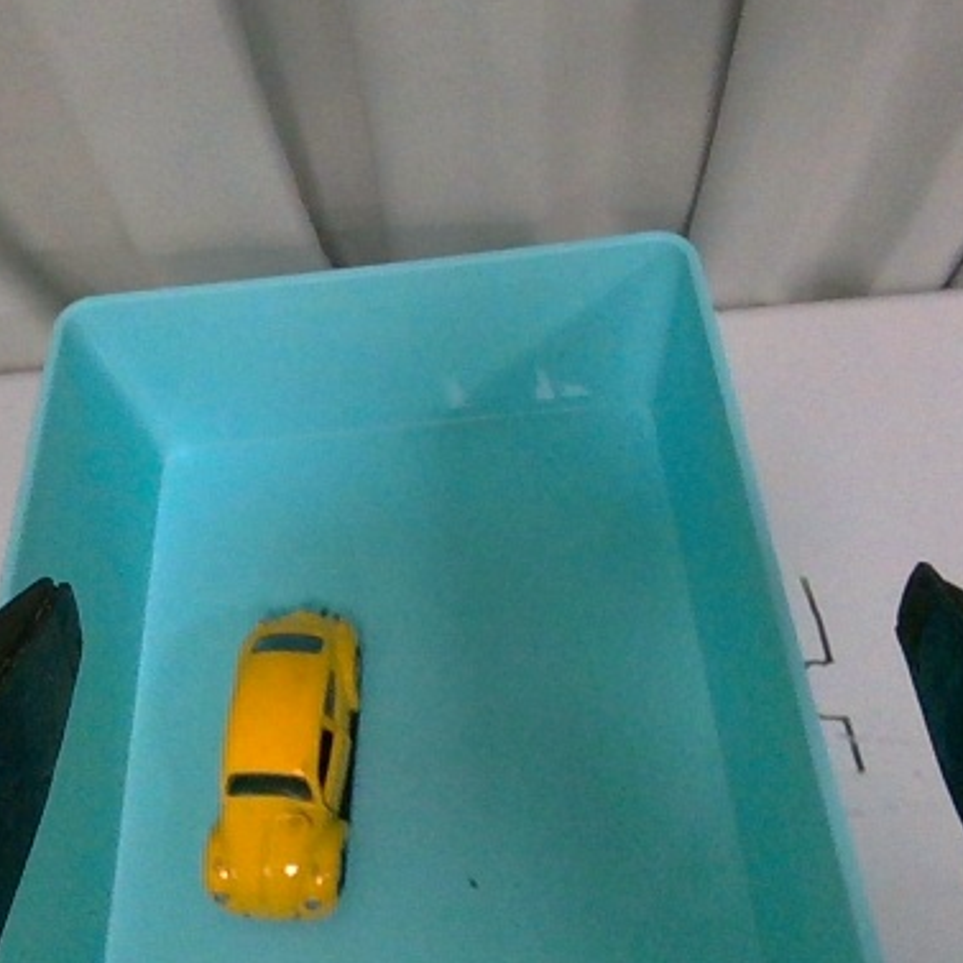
Figure out the length of the yellow beetle toy at pixel x=284, y=765. I need it in centimetres.
10.2
Can you estimate how wide the yellow beetle toy at pixel x=284, y=765 actually is? I need it in centimetres.
4.5
Tell me how far it is between the yellow beetle toy at pixel x=284, y=765 and the turquoise bin at pixel x=711, y=409. I need it in centimetres.
18.5
